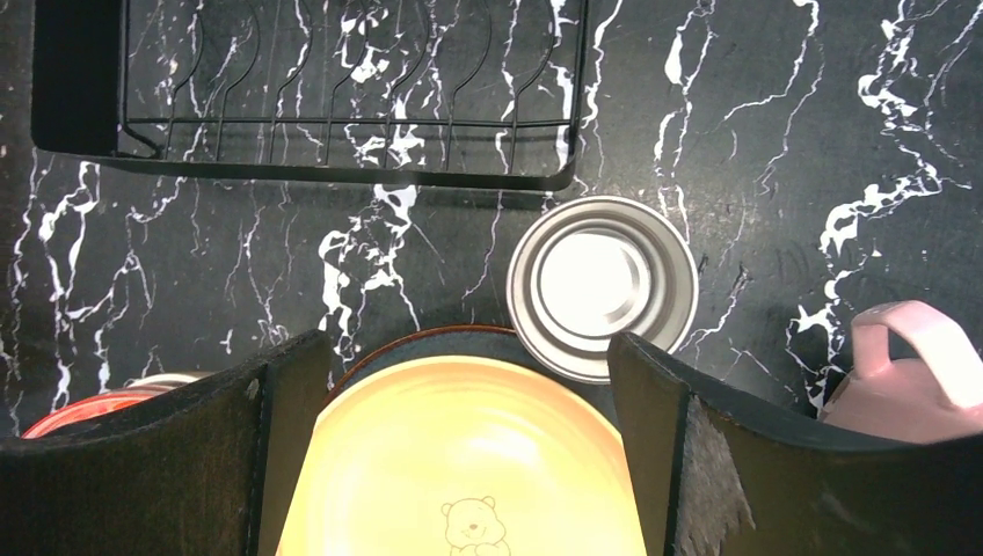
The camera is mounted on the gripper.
[request] To get the pink mug seen at 909,400 over to the yellow plate seen at 465,463, would it have to go right or left in the image?
[reply] left
[request] Moving the gripper 2 centimeters ahead, are its fingertips carried past the pink mug seen at 909,400? (Y/N)
[reply] Y
